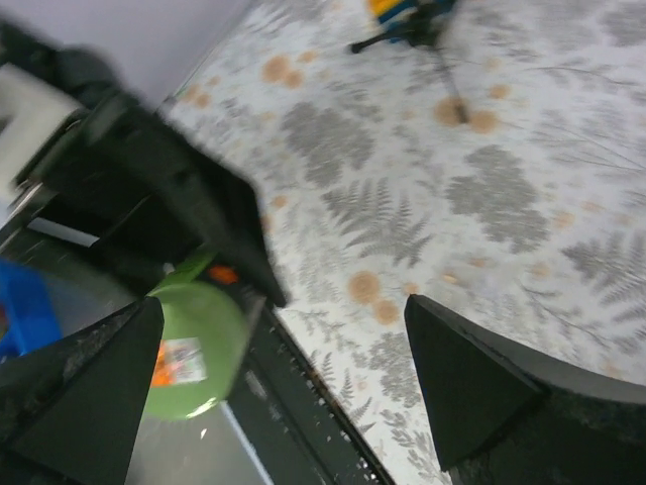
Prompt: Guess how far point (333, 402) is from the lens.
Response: 0.546m or so.

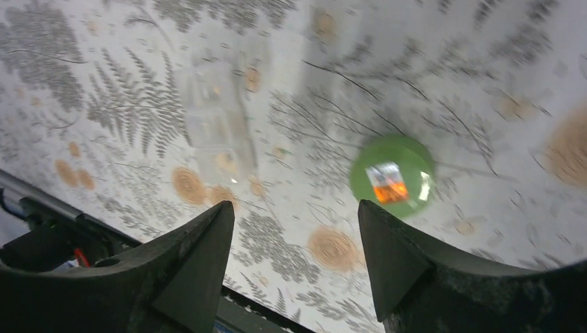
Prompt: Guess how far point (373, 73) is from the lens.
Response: 0.174m or so.

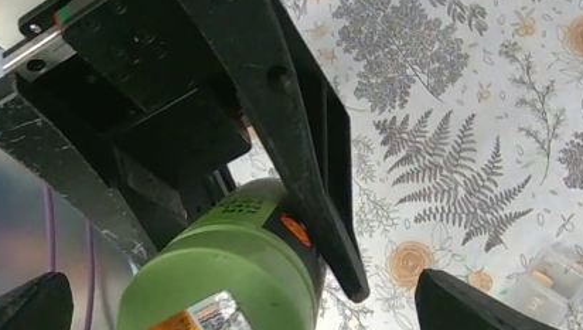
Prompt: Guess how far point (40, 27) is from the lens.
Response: 0.191m or so.

